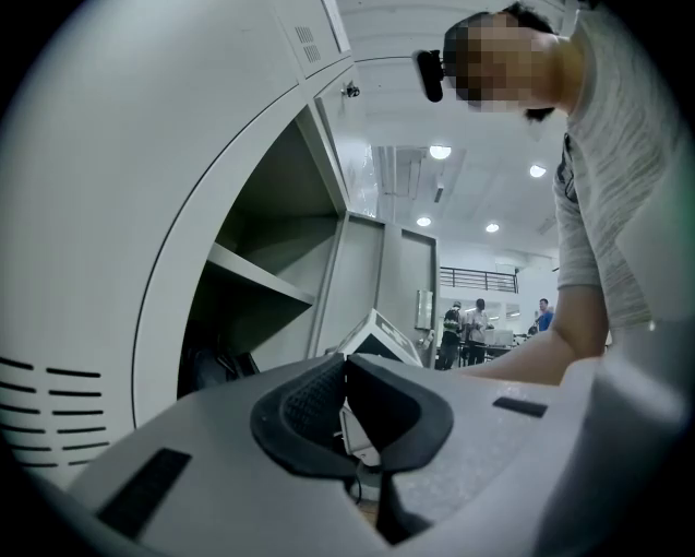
Need depth of the spot at pixel (302, 335) from the camera. Give it in metres. 0.36 m.
What's the distance from my viewpoint to the spot at pixel (431, 154)? Give it in metres. Depth: 3.42 m.
How far back from the lens is the spot at pixel (424, 172)? Give it in metres. I'd say 3.98 m.
quick check: the spot at pixel (321, 282) or the spot at pixel (479, 186) closer to cam? Looks like the spot at pixel (321, 282).
